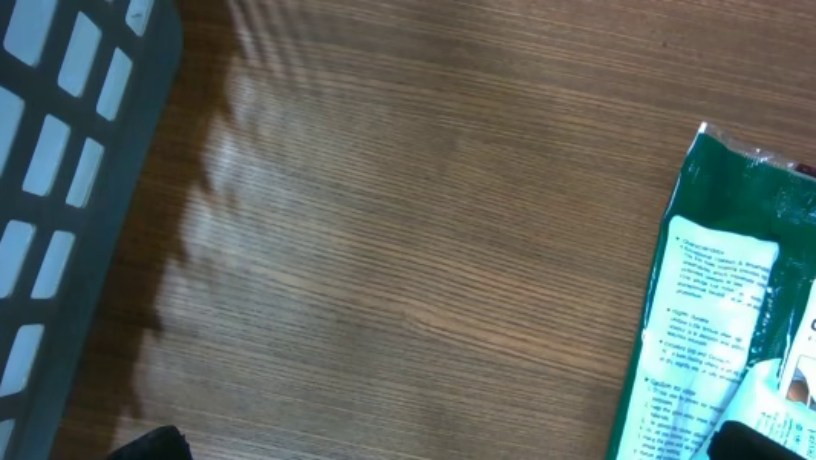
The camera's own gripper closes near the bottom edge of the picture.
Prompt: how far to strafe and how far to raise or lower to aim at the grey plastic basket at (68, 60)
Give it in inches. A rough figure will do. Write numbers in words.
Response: Five inches to the left, then three inches up.

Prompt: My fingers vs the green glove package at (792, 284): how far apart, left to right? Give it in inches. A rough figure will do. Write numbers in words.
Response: Six inches to the right.

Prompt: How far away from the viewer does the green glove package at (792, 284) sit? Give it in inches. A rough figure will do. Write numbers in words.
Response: Nine inches.

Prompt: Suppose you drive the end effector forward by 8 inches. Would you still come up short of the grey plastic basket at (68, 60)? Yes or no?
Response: No.

